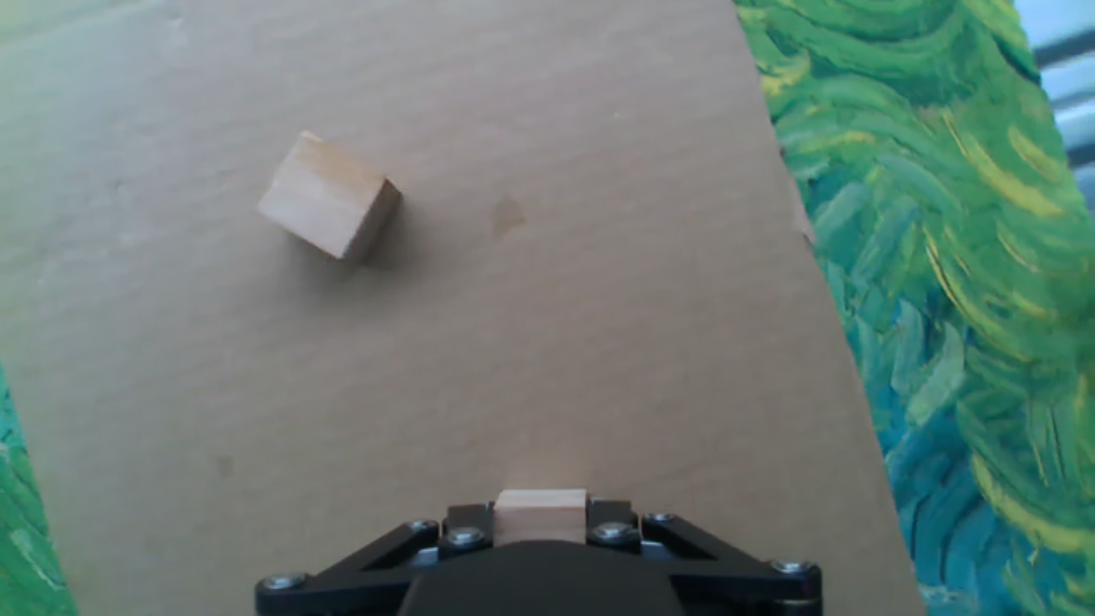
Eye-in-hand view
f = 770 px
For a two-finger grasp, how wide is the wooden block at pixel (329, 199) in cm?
3.7

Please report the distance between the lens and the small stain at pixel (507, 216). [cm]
27.8

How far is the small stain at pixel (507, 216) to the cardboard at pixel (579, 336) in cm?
5.0

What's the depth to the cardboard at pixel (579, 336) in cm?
27.8

